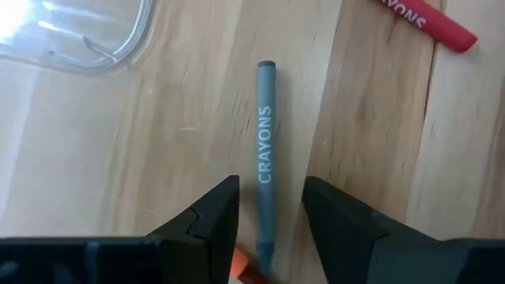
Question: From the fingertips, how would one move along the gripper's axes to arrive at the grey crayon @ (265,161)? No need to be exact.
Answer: 6 mm left, then 16 mm up, then 7 mm back

